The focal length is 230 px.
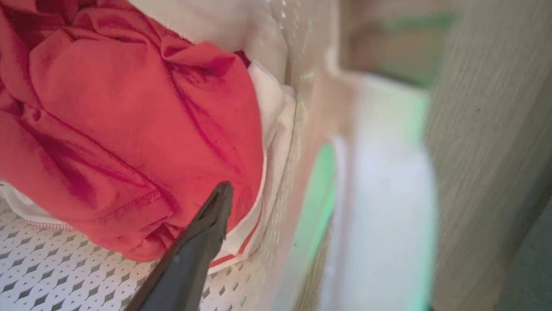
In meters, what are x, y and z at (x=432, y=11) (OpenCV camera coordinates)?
(0.102, -0.093, 0.144)

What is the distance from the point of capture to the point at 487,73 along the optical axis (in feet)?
0.49

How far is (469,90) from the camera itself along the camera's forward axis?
0.509 feet

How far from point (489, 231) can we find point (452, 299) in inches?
3.29

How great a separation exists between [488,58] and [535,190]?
0.368 feet

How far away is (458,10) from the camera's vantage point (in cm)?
14.1

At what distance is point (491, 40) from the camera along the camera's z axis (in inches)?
5.64

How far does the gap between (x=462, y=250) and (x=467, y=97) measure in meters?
0.13

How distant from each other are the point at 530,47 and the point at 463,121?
6.0 cm

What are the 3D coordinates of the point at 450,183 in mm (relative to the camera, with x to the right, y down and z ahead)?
(137, 22, 179)

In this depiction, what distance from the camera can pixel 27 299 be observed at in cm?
16.1

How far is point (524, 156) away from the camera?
16.4 cm

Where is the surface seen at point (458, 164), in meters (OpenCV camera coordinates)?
(0.139, 0.007, 0.173)

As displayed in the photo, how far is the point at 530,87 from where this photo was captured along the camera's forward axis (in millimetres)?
148

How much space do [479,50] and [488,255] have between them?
17.4cm

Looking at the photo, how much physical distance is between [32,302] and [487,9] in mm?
371

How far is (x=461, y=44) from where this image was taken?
14.7 cm

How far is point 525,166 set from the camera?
0.545 ft
